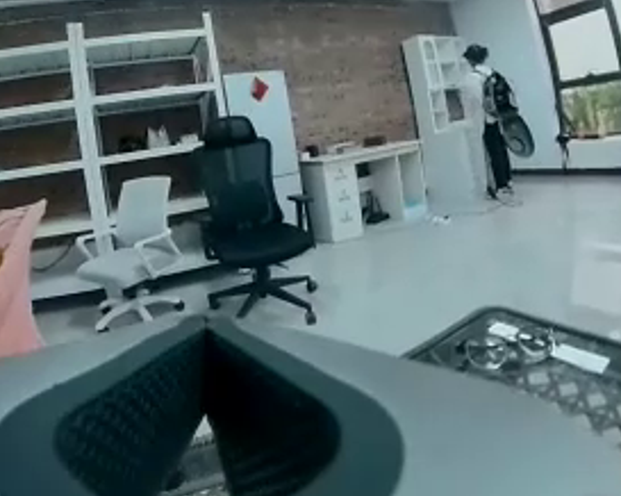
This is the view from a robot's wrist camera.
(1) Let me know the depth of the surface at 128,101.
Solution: 1.82 m.
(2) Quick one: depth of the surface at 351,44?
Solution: 3.09 m.
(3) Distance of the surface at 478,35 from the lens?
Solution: 3.63 m.
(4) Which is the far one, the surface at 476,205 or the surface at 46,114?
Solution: The surface at 476,205.
